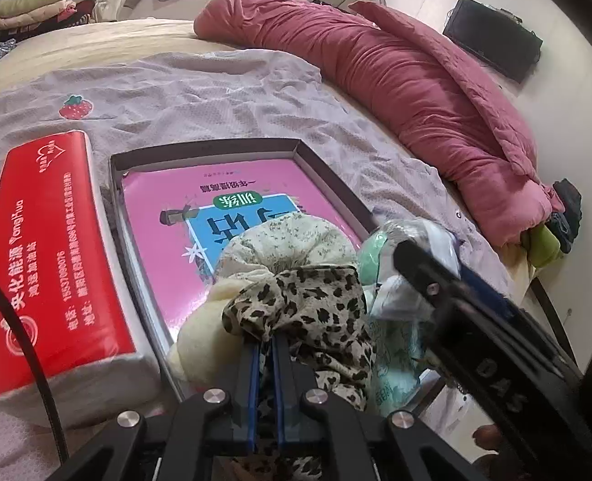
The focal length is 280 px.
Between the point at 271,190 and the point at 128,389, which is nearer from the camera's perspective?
the point at 128,389

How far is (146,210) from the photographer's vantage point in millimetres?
214

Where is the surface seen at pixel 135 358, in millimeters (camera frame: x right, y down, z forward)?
(-58, 42, 83)

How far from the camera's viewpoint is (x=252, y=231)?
0.199m

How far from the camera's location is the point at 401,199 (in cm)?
37.2

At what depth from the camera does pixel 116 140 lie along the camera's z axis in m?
0.258

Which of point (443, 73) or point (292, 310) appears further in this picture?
point (443, 73)

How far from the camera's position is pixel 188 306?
17.8cm

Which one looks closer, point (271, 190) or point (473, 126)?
point (271, 190)

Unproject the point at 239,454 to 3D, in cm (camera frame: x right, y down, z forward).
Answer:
(-1.4, 5.8, 5.8)

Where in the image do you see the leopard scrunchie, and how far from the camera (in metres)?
[307, 309], 0.120 metres

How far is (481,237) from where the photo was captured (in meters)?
0.401

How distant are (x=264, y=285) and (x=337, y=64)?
0.822 m

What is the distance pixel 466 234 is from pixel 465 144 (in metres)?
0.215

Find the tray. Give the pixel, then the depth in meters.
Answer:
(318, 164), 0.322 meters

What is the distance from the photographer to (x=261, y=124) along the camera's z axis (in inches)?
14.74

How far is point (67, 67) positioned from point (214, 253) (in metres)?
0.665

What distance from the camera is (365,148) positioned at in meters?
0.437

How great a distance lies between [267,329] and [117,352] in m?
0.059
